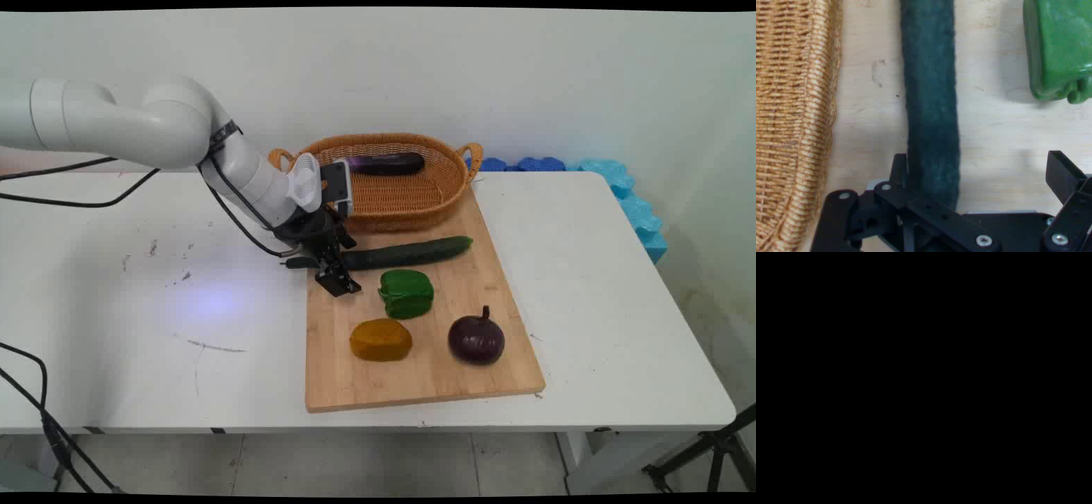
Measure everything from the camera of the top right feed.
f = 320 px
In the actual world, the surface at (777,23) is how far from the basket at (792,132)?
8.8 centimetres
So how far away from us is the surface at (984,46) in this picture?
23.5 centimetres
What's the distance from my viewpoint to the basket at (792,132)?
23.5 centimetres
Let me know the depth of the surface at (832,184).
23.1 centimetres
